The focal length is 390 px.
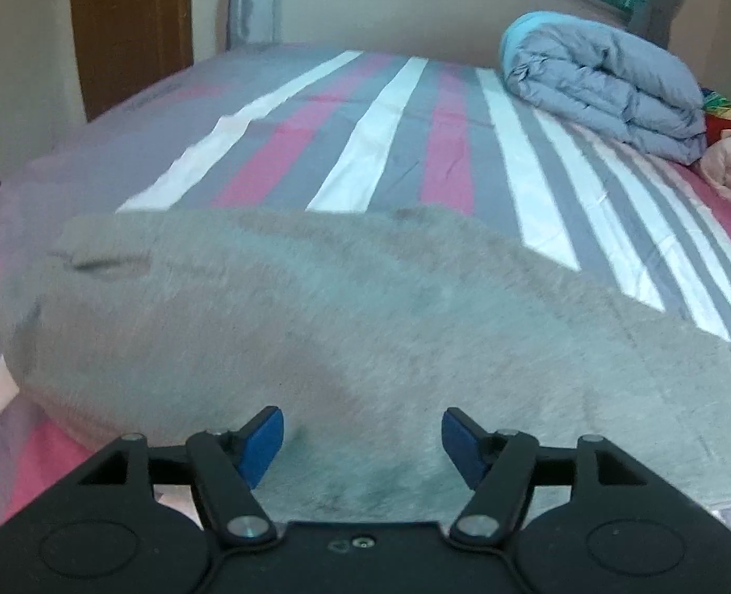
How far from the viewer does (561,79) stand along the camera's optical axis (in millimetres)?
676

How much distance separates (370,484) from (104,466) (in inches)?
5.24

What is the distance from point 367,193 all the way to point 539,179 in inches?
9.25

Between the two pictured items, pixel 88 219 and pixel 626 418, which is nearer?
pixel 626 418

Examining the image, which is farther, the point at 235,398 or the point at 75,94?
the point at 75,94

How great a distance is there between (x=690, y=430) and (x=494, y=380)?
170 millimetres

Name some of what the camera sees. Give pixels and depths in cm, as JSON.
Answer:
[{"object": "striped bed sheet", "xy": [400, 123], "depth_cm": 53.1}, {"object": "folded blue quilt", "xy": [604, 82], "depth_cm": 65.0}, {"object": "grey pants", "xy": [352, 324], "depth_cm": 24.3}]

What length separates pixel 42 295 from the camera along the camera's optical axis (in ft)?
0.762

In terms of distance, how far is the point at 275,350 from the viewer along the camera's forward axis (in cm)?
22.3

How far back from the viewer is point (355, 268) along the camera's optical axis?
0.918 ft

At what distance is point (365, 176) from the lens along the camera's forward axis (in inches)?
15.93

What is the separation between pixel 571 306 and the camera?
10.90 inches

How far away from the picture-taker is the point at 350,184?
15.32 inches

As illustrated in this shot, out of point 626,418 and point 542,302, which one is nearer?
point 626,418

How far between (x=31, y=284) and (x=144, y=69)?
194.5 centimetres

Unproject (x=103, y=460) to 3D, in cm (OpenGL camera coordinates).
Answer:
(-6.3, -3.8, -7.2)

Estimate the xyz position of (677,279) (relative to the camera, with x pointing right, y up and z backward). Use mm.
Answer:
(350, 26, -335)

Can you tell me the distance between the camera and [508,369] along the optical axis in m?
0.228
